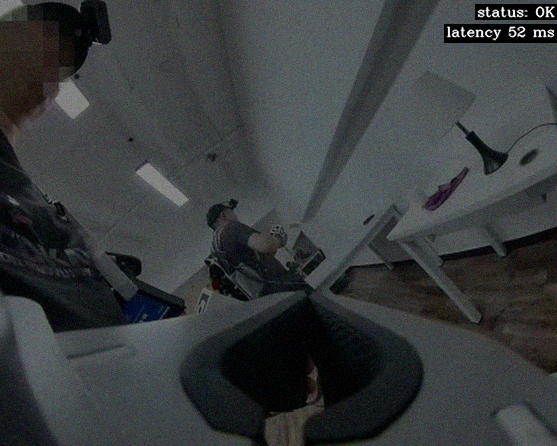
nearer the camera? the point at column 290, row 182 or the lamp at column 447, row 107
It looks like the lamp at column 447, row 107 is nearer.

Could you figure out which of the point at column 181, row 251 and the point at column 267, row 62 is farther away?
I think the point at column 181, row 251.

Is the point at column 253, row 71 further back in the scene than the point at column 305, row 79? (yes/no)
Yes

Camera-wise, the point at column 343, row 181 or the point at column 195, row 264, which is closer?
The point at column 343, row 181 is closer.

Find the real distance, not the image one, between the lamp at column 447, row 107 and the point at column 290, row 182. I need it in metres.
roughly 2.54 meters

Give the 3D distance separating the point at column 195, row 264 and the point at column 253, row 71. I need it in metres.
Approximately 3.83 meters.

